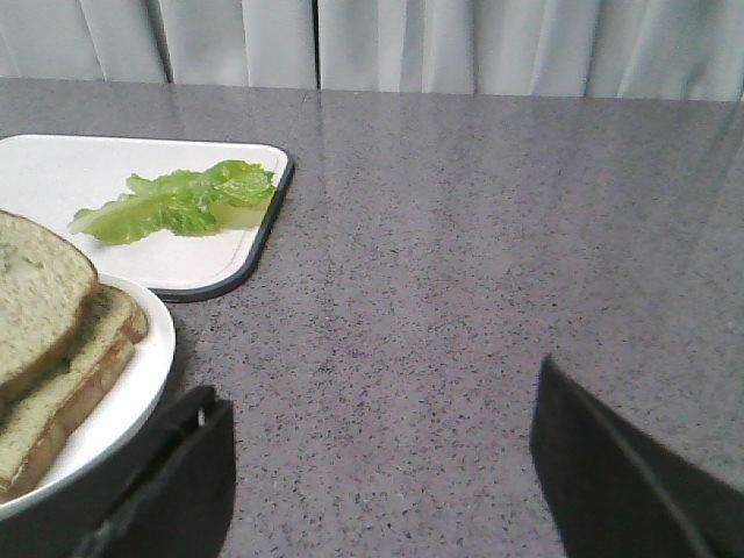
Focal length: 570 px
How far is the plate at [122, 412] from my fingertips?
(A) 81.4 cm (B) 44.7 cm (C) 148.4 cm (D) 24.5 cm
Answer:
D
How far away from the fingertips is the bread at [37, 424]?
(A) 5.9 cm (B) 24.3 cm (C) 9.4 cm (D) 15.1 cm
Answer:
B
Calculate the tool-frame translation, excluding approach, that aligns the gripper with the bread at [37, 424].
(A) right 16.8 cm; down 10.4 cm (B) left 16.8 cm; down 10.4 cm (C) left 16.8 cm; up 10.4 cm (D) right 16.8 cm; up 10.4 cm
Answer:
B
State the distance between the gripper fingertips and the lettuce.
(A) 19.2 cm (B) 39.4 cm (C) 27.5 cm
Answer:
B
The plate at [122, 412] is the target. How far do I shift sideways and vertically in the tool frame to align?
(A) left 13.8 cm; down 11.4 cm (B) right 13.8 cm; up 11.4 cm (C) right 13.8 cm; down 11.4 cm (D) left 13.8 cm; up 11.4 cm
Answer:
A
